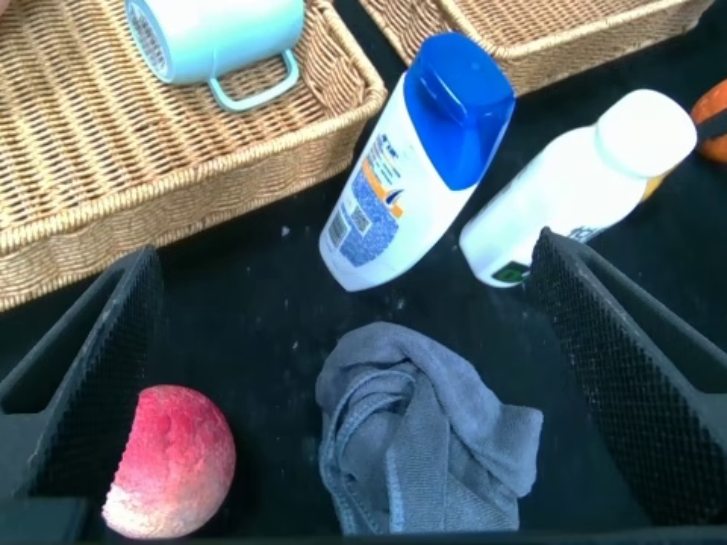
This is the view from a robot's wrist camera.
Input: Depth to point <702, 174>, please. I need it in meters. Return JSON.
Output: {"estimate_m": 0.490}
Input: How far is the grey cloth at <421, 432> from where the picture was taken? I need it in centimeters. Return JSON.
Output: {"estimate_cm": 23.5}
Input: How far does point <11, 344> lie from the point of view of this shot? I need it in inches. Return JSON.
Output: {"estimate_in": 9.6}
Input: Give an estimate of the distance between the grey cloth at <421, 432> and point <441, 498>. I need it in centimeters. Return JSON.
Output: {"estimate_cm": 3.0}
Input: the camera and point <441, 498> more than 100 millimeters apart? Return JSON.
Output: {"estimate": true}
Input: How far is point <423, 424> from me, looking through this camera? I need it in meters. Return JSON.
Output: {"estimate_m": 0.240}
